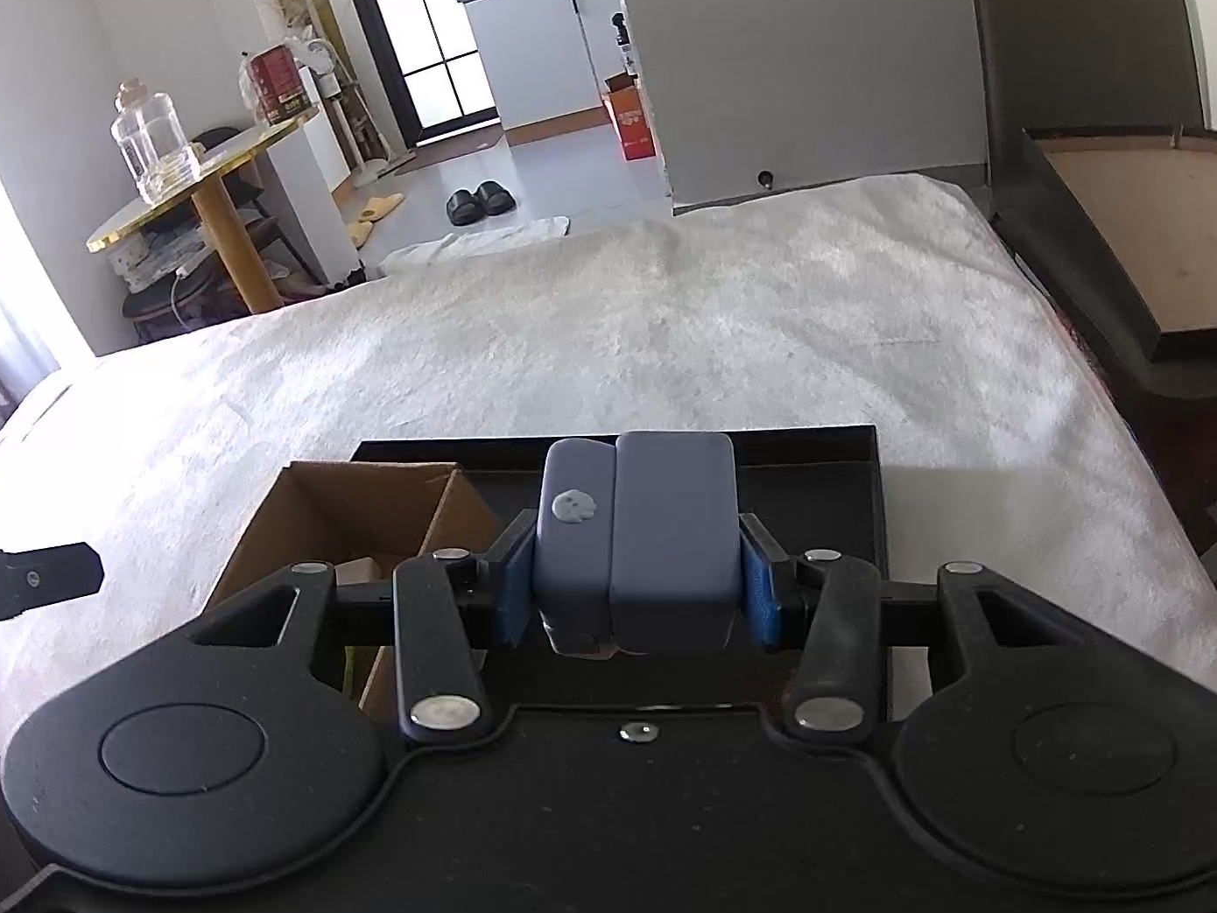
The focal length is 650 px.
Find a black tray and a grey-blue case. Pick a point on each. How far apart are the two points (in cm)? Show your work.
Black tray: pixel (876, 484), depth ≈ 37.7 cm
Grey-blue case: pixel (634, 544), depth ≈ 11.5 cm
Gap in the image plane ≈ 15.1 cm
Depth gap = 37.7 − 11.5 = 26.2 cm
Distance = √(gap in the image plane² + depth gap²) = √(15.1² + 26.2²) = 30.2 cm
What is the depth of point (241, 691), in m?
0.053
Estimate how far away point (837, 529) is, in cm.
38.4
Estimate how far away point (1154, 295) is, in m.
0.442
